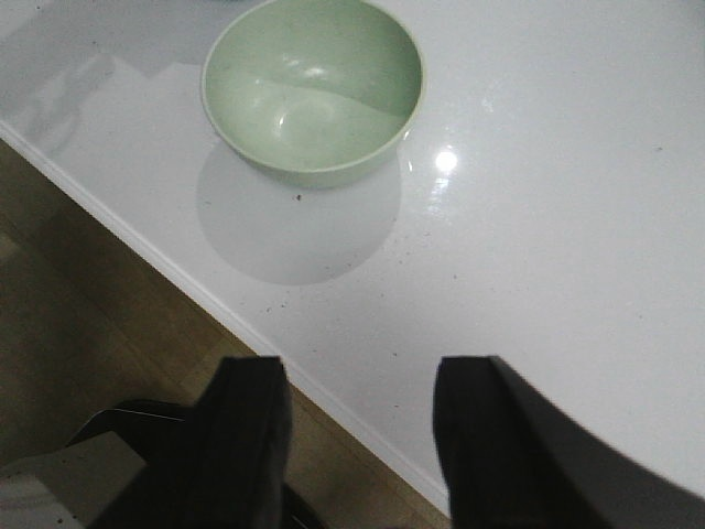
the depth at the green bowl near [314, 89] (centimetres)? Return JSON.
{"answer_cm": 38.4}
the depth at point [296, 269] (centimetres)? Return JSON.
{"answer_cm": 34.1}
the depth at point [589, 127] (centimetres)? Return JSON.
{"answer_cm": 37.8}
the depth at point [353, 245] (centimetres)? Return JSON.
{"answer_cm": 34.7}
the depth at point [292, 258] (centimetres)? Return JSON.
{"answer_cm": 34.4}
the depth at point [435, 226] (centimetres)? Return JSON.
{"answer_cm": 35.1}
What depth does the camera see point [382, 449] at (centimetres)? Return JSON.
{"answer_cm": 30.0}
